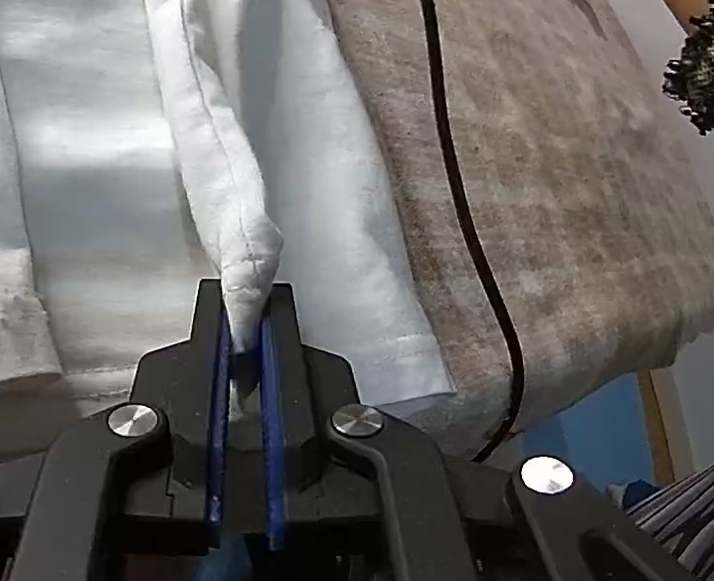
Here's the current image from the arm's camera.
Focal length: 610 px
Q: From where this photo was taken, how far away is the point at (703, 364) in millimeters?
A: Approximately 1076 mm.
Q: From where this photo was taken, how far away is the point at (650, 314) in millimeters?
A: Approximately 349 mm.
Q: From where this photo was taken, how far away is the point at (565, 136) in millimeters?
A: Approximately 352 mm.
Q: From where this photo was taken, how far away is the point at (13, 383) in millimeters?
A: Approximately 94 mm.
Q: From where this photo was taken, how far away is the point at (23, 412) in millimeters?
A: Approximately 102 mm.
